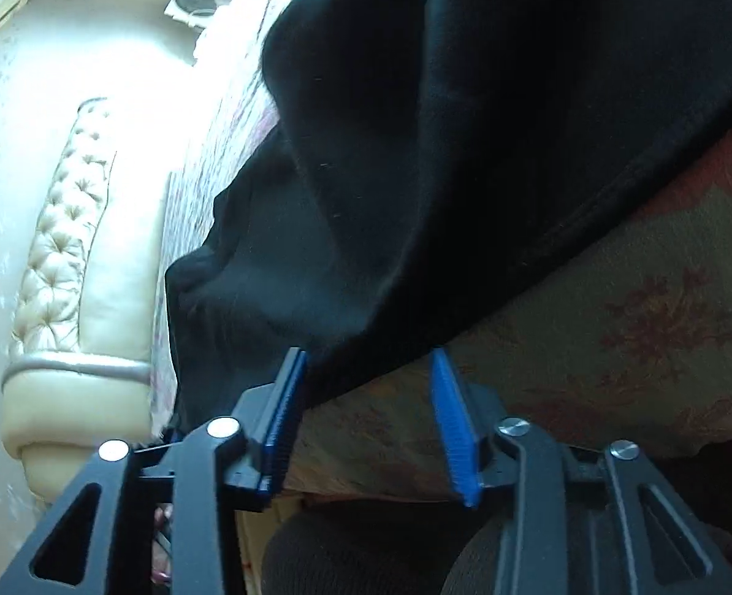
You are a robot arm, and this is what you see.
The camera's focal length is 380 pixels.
**Question:** What is the depth value of point (635, 118)? Answer in a sentence.
**Answer:** Point (635, 118) appears at a camera distance of 75 millimetres.

**Question:** point (210, 457) further than 39 millimetres from cam
**Answer:** yes

**Question:** Give me the range from the camera to point (268, 117). Answer in a sentence.
**Answer:** Point (268, 117) has a depth from the camera of 329 millimetres.

**Question:** Would you say point (109, 38) lies more than 730 millimetres from where the camera is?
**Answer:** yes

